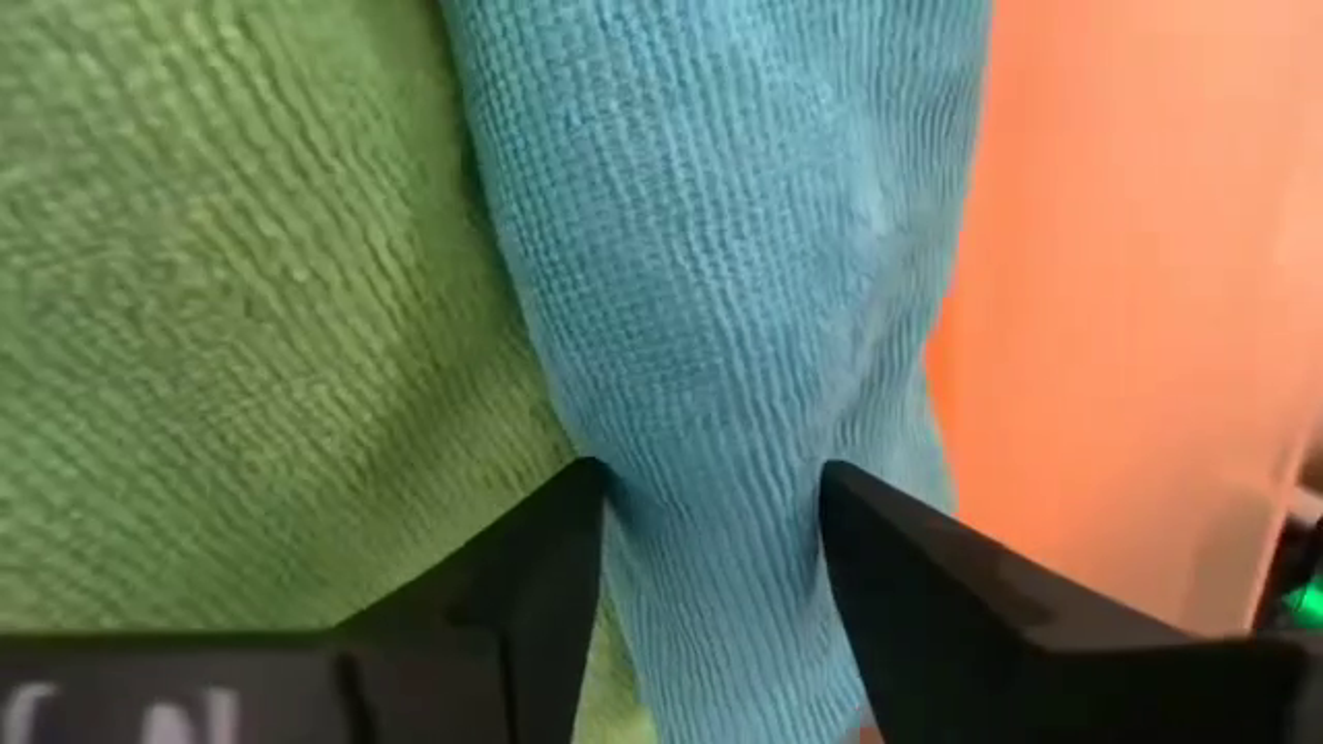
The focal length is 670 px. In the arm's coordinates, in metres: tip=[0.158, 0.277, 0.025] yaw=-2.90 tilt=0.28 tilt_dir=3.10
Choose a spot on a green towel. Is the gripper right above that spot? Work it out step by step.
Green towel: pixel (278, 422)
Spot straight below the gripper: (723, 487)
Gap right in the image ≈ -0.061 m
Gap up in the image ≈ 0.021 m
Image right, in the arm's axes = (cos(yaw), sin(yaw)) = (cos(-2.90), sin(-2.90)) = (-0.971, -0.239)
Image up, in the arm's axes = (-sin(yaw), cos(yaw)) = (0.239, -0.971)
Move = gap right · image right + gap up · image up = -0.061 · (-0.971, -0.239) + 0.021 · (0.239, -0.971) = (0.064, -0.006) m
Target = tip + move = (0.158, 0.277) + (0.064, -0.006) = (0.222, 0.271) m
Length of the move = √(0.064² + (-0.006)²) = 0.064 m
Lined up (within 0.02 m)? 0.064 ≥ 0.02, so no
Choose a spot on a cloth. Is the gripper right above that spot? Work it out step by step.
Cloth: pixel (724, 137)
Spot straight below the gripper: (723, 487)
Gap right in the image ≈ -0.004 m
Gap up in the image ≈ 0.055 m
Image right, in the arm's axes = (cos(yaw), sin(yaw)) = (cos(-2.90), sin(-2.90)) = (-0.971, -0.239)
Image up, in the arm's axes = (-sin(yaw), cos(yaw)) = (0.239, -0.971)
Move = gap right · image right + gap up · image up = -0.004 · (-0.971, -0.239) + 0.055 · (0.239, -0.971) = (0.017, -0.052) m
Target = tip + move = (0.158, 0.277) + (0.017, -0.052) = (0.175, 0.225) m
Length of the move = √(0.017² + (-0.052)²) = 0.055 m
Lined up (within 0.02 m)? 0.055 ≥ 0.02, so no
